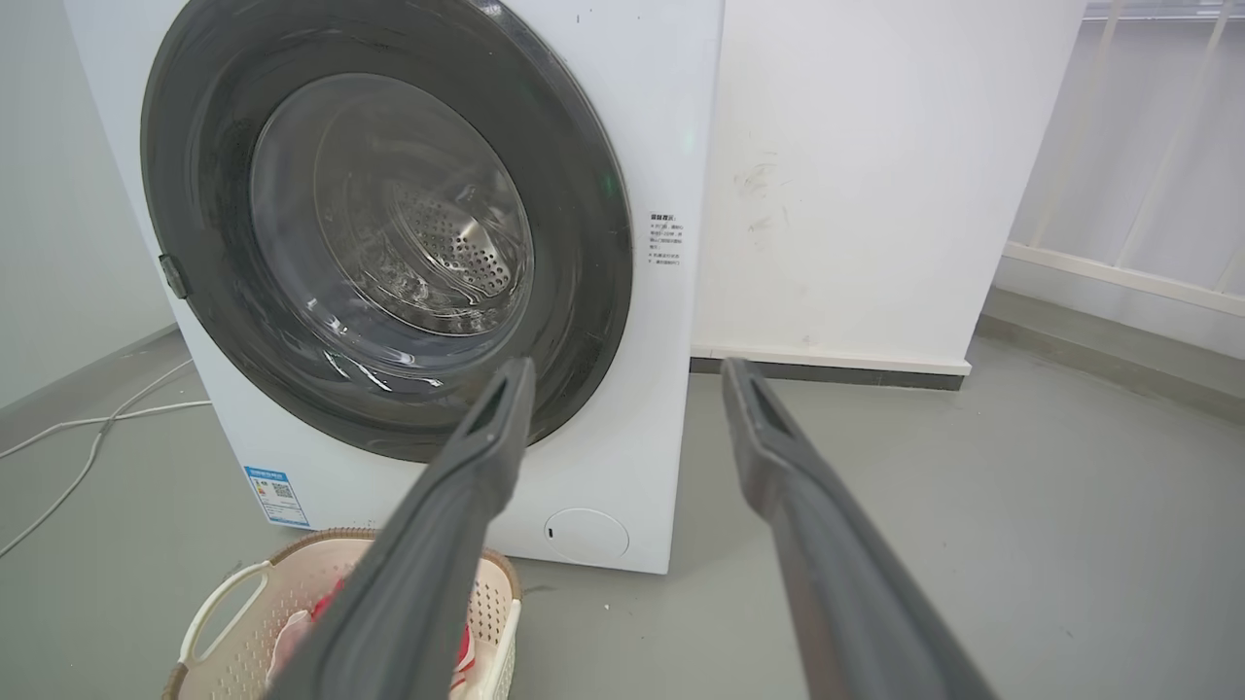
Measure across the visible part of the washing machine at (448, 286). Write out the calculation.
True size ≈ 54.3 cm
Endpoints: (166, 286), (693, 286)
Size in pixels = 693 - 166 = 527 px
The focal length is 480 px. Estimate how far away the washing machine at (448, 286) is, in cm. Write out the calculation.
Distance from the camera = focal length * true size / size in pixels = 480 * 54.3 / 527 = 49.5 cm
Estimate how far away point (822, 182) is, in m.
0.944
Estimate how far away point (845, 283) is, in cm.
103.3
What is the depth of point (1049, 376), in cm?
115.6
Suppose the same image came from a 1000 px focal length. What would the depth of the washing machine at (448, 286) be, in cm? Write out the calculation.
Distance from the camera = focal length * true size / size in pixels = 1000 * 54.3 / 527 = 103.0 cm
